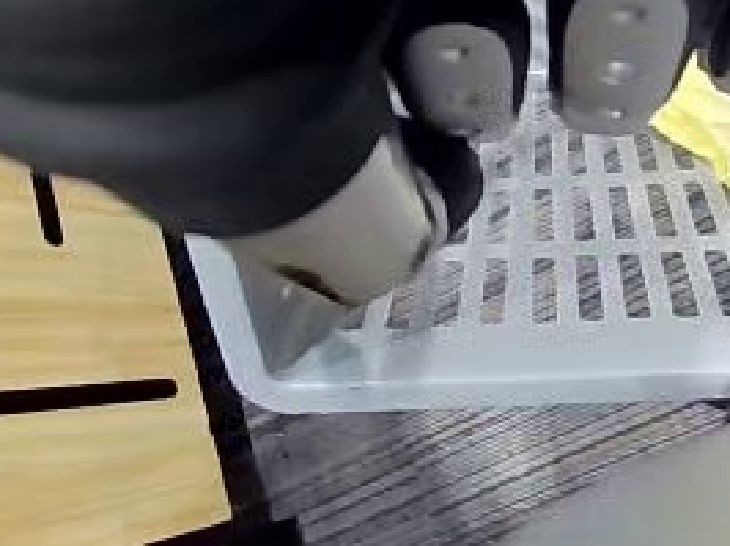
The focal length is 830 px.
point (723, 434) camera depth: 19.1 cm
point (179, 187)/point (643, 270) farther from lens: point (643, 270)
point (89, 179) distance to camera: 7.4 cm
more distant of point (155, 116) / point (632, 193): point (632, 193)
point (561, 338) distance from viewpoint: 30.9 cm
